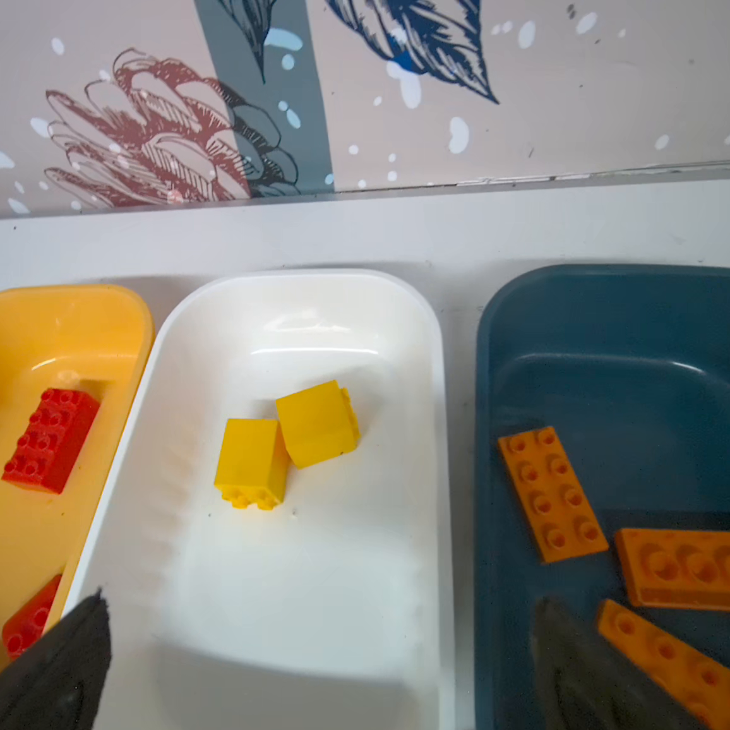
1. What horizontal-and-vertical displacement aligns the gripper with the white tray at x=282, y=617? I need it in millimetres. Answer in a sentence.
Jog 21 millimetres to the left and 121 millimetres down.
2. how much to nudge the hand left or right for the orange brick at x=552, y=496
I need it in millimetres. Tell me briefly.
For the orange brick at x=552, y=496: 122 millimetres to the right.
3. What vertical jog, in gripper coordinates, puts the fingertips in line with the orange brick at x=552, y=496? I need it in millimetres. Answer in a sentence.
For the arm to point straight at the orange brick at x=552, y=496, its up/down shift in the tool frame is 66 millimetres down.
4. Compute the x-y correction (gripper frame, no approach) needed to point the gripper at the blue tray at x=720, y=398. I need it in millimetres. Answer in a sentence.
To center the blue tray at x=720, y=398 on the tool axis, the gripper moves 227 millimetres to the right and 31 millimetres down.
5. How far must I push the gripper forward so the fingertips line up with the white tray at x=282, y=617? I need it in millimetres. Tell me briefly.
Estimated 86 millimetres.
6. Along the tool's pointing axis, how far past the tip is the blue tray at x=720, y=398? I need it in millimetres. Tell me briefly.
Something like 149 millimetres.
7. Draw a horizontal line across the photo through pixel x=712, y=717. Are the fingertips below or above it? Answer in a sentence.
In the photo, the fingertips are above pixel x=712, y=717.
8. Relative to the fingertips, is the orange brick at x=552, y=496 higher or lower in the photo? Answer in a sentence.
In the photo, the orange brick at x=552, y=496 appears higher than the fingertips.
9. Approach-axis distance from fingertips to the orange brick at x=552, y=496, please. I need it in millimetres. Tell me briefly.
Still 113 millimetres.
